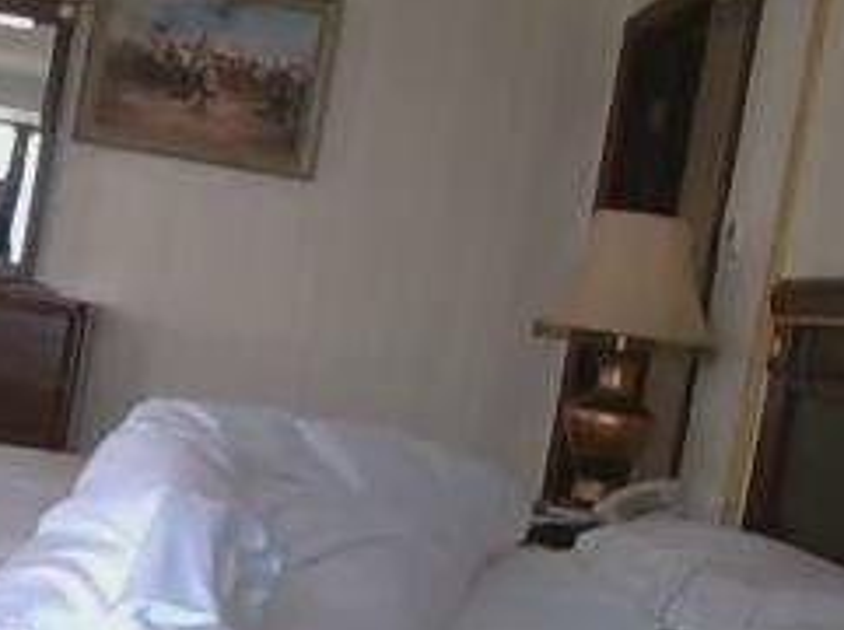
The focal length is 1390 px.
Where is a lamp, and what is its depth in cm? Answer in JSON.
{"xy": [632, 292], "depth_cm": 316.4}
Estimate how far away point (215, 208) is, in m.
4.458
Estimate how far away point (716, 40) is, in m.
3.565
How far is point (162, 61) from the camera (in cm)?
442.9
